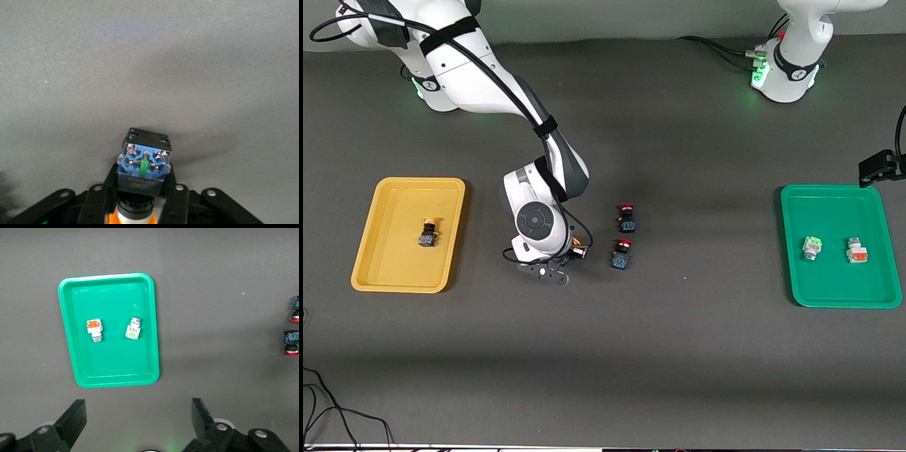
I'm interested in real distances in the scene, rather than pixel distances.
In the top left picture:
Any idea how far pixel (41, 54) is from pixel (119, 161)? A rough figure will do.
0.10 m
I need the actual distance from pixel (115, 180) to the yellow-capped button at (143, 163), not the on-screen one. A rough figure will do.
0.03 m
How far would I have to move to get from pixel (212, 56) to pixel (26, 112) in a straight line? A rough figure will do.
0.15 m
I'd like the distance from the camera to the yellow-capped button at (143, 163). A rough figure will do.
0.13 m
